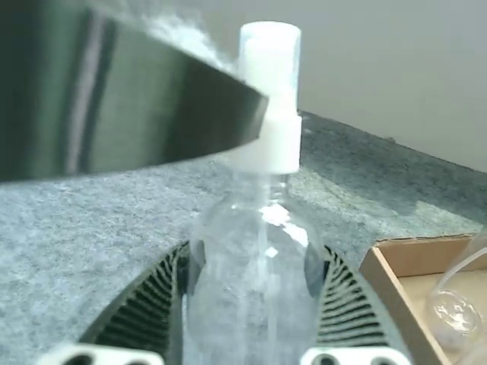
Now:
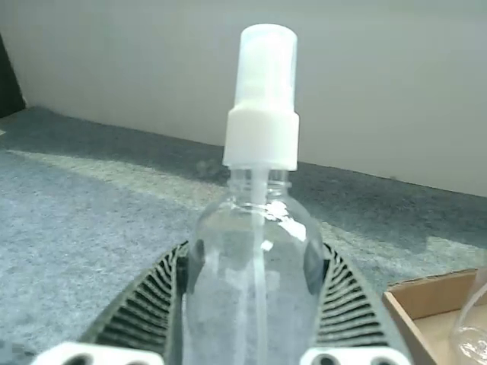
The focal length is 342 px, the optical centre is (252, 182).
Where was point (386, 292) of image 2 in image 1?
[374, 247]
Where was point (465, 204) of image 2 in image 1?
[457, 175]
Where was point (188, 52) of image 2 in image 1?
out of view
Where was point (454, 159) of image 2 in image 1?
[457, 127]
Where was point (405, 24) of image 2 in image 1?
out of view
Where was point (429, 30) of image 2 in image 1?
out of view
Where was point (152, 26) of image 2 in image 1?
out of view
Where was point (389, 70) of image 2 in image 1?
[411, 18]
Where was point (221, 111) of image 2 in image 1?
[219, 38]
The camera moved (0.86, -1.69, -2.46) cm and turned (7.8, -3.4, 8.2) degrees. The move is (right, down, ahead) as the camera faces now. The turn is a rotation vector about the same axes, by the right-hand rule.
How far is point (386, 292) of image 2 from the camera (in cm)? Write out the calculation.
In image 1: (374, 247)
Lens distortion: small
With the camera's turn undone = (374, 247) rotated by (-7.8, 3.4, -8.2) degrees = (414, 278)
Shift in x = 414 - 386 = 28 px
Pixels from centre = 414 - 252 = 162 px
Depth = (focal length * move right - pixels from centre * move ahead) / shift = (342 * 0.86 - 162 * (-2.46)) / 28 = (294.12 - (-398.52)) / 28 = 692.64 / 28 = 24.7 cm
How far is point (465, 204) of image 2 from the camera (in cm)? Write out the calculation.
In image 1: (457, 175)
Lens distortion: small
With the camera's turn undone = (457, 175) rotated by (-7.8, 3.4, -8.2) degrees = (486, 190)
Shift in x = 486 - 465 = 21 px
Pixels from centre = 486 - 252 = 234 px
Depth = (focal length * move right - pixels from centre * move ahead) / shift = (342 * 0.86 - 234 * (-2.46)) / 21 = (294.12 - (-575.64)) / 21 = 869.76 / 21 = 41.4 cm
